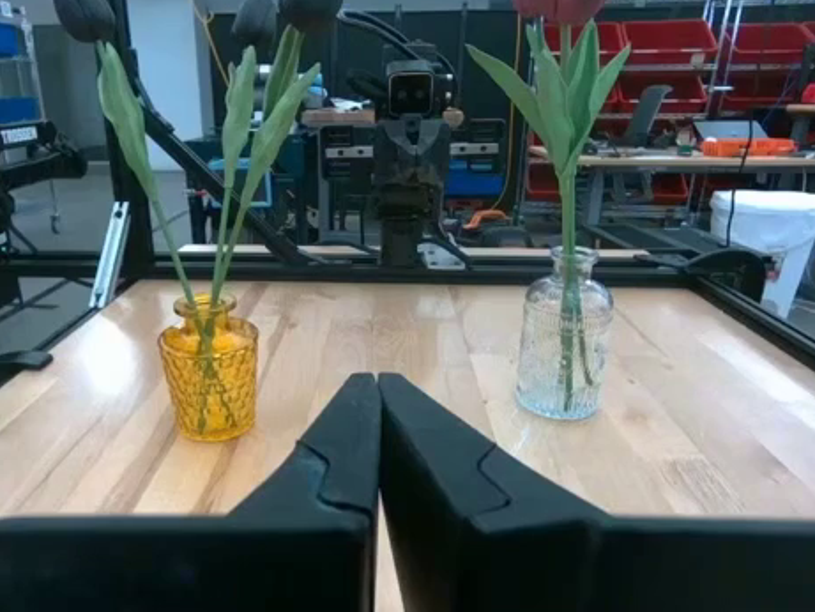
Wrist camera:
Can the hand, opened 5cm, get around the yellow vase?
no
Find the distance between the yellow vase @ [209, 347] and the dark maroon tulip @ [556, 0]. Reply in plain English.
Around 32.4cm.
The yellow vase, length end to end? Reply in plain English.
It measures roughly 10.5cm.
